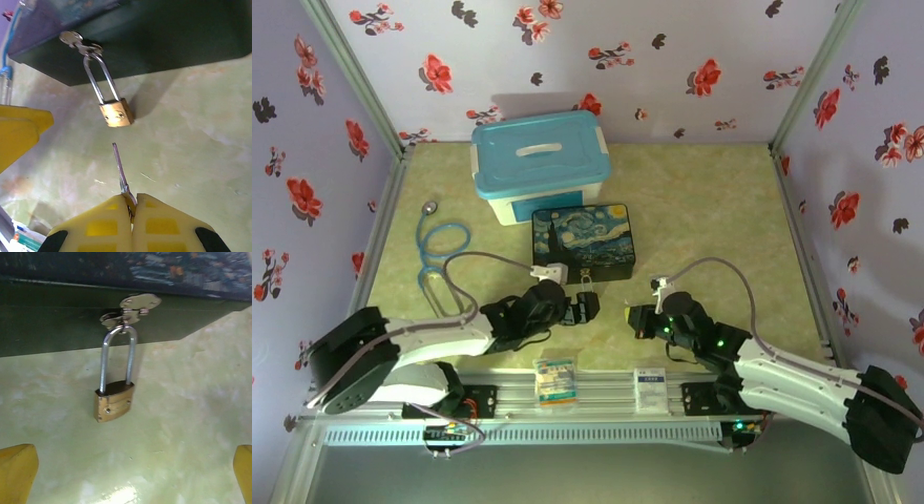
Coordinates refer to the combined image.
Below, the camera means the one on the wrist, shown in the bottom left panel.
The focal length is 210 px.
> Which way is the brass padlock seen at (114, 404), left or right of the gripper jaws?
left
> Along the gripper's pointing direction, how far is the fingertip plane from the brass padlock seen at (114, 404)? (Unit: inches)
2.0
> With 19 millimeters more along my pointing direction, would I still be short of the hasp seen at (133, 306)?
Yes
